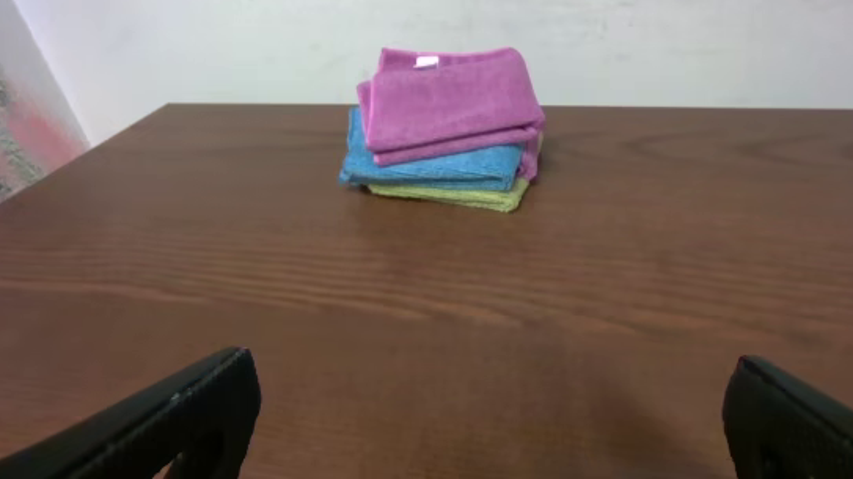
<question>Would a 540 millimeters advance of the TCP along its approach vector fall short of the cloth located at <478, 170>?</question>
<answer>no</answer>
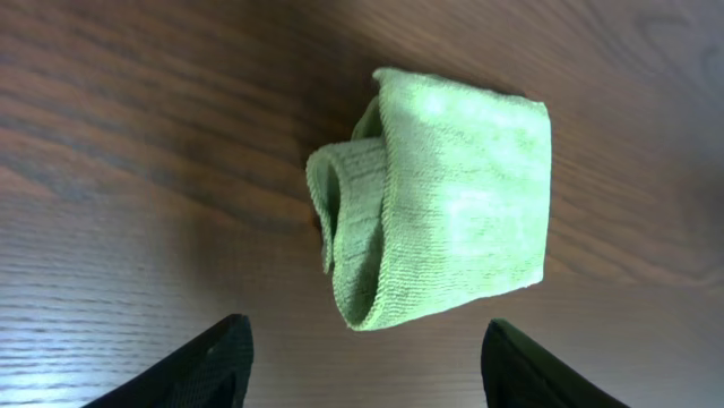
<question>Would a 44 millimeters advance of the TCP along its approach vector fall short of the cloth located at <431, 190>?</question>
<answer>yes</answer>
